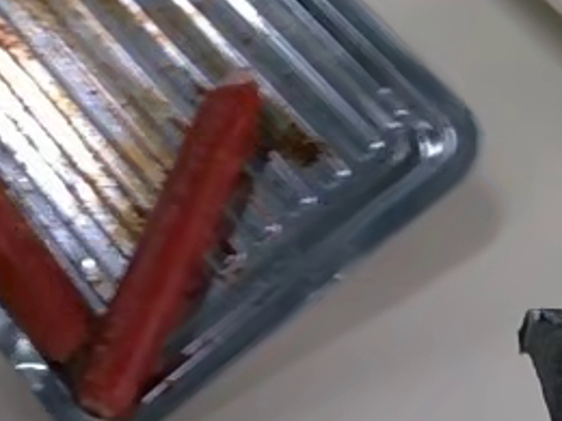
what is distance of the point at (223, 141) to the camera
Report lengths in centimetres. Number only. 26.0
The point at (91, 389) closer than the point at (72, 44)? yes
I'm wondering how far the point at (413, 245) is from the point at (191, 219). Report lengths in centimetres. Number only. 6.5
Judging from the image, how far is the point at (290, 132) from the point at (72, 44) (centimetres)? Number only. 7.9
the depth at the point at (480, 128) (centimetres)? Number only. 28.0
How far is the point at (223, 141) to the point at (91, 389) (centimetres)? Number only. 8.5
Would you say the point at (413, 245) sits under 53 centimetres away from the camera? yes
